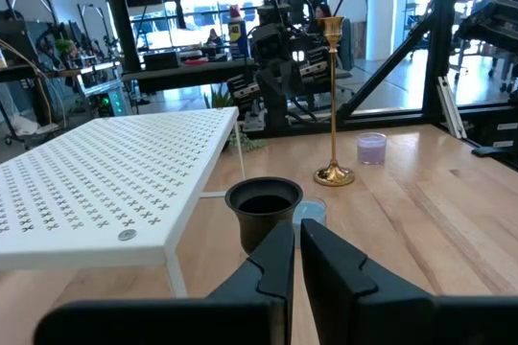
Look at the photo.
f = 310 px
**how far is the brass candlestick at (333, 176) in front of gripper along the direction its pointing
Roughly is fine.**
About 0.37 meters.

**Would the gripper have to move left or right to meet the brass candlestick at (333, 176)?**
Right.

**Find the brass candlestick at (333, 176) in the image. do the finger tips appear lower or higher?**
Lower.

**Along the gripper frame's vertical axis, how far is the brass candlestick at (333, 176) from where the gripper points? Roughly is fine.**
0.12 meters down.

